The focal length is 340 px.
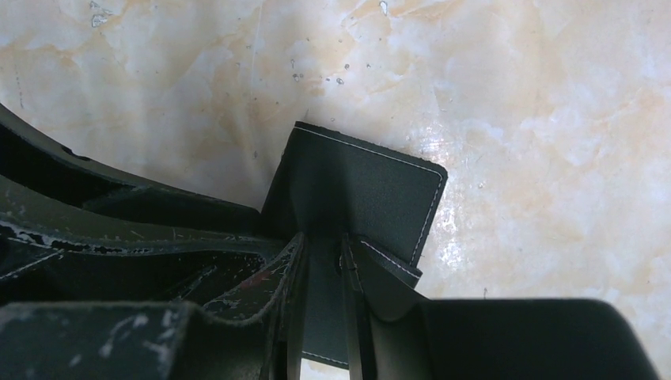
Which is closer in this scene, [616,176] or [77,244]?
[77,244]

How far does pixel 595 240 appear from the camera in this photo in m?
0.168

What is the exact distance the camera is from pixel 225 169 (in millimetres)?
173

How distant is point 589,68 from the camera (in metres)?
0.158

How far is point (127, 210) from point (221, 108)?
2.63 inches

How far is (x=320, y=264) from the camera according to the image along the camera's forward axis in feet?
0.520

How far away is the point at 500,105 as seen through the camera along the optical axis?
163mm

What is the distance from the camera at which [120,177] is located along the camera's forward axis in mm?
127

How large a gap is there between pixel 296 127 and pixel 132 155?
0.088 meters

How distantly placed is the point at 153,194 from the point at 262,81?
0.073 metres

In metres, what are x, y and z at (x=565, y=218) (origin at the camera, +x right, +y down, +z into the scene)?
(0.113, 0.013, 0.167)

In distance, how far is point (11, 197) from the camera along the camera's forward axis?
7.6 centimetres

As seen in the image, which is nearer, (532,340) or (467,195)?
(532,340)

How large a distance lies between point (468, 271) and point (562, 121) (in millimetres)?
85

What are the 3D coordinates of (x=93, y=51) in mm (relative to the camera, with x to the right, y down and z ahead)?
(-121, -70, 169)

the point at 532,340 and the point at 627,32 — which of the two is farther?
the point at 627,32

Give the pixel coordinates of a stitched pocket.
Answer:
[392,269]

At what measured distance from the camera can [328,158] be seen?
15.5cm
